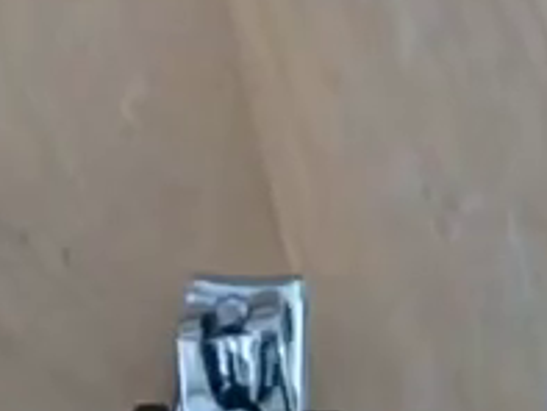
(1) I'd like the distance from the camera to the shiny silver nail clipper at pixel <240, 387>.
Solution: 89 mm
(2) How far away does point <392, 159> sit from the point where this was shot?
Solution: 115 mm
(3) From this vantage point, how far off is point <348, 45>?
Solution: 120 mm
(4) How far is it from point <409, 334> over to the shiny silver nail clipper at pixel <240, 387>?
Solution: 26 mm
(5) What is the distance between the camera and point <542, 109>?
Solution: 122 mm
(6) distance point <542, 109> and point <126, 329>
Solution: 62 mm
(7) Need depth of point <126, 329> from the camera.
Solution: 95 mm
(8) What is the direct line distance between point <534, 404> and point <392, 159>?
Solution: 33 mm
